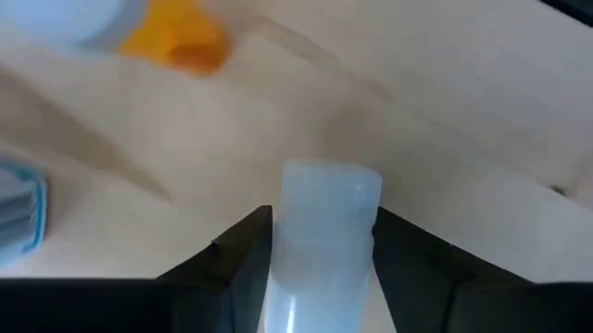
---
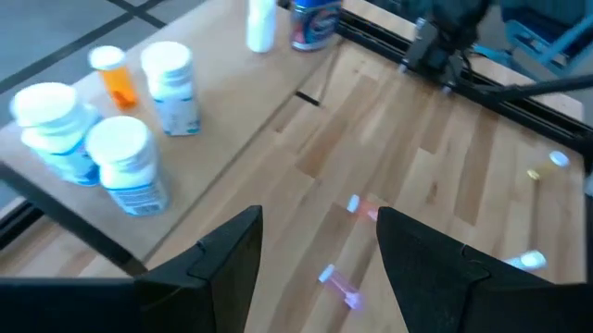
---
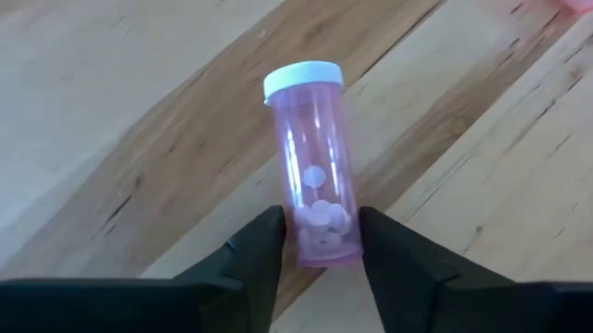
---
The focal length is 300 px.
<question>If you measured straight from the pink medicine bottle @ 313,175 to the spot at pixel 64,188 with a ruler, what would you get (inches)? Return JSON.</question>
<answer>{"estimate_in": 3.5}</answer>
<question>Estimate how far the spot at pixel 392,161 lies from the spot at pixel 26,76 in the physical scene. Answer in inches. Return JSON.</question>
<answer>{"estimate_in": 5.5}</answer>
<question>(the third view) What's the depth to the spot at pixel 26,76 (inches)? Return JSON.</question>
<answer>{"estimate_in": 4.3}</answer>
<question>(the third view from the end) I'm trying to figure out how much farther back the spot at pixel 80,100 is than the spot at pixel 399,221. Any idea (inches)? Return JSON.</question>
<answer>{"estimate_in": 1.2}</answer>
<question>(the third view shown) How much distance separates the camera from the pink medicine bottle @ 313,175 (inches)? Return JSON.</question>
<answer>{"estimate_in": 3.8}</answer>
